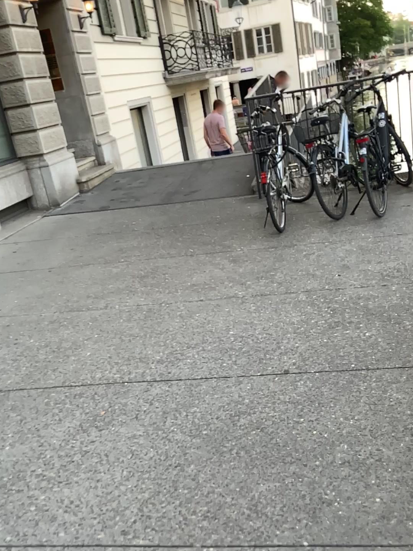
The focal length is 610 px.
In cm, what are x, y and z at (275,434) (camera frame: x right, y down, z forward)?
(28, 65, 247)

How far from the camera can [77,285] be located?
192 inches

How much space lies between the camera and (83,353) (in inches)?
140

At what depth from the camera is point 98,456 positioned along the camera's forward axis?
2.51m

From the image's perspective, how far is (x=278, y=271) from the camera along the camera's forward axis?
4438 millimetres

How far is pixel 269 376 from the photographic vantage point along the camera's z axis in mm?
2936

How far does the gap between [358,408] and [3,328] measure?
264 centimetres

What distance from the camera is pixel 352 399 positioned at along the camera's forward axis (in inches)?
103

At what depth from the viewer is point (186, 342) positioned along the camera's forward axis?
3485 mm

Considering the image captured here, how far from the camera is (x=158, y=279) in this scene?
4.68 metres

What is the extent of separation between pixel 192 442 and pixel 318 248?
2662mm

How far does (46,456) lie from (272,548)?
1.13 metres

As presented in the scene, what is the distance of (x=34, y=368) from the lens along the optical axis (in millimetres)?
3479

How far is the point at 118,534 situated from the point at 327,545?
703 mm

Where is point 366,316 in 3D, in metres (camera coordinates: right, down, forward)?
(0.91, 0.23, 3.41)

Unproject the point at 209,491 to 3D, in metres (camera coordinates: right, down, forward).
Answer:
(0.01, 0.79, 2.19)
